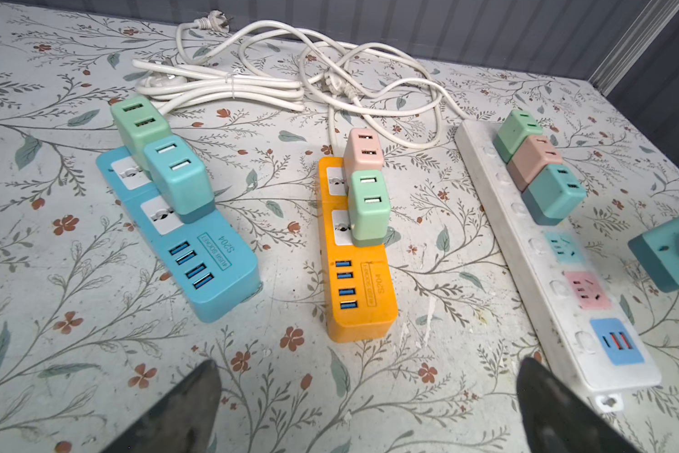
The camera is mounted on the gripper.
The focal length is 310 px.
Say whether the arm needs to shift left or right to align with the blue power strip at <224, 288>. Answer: left
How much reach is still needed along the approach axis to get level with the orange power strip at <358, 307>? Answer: 10.5 cm
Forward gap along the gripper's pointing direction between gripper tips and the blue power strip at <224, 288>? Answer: 10.1 cm
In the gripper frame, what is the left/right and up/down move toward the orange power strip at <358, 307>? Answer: left by 0.5 cm, down by 7.5 cm
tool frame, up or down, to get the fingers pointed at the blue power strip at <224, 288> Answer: down
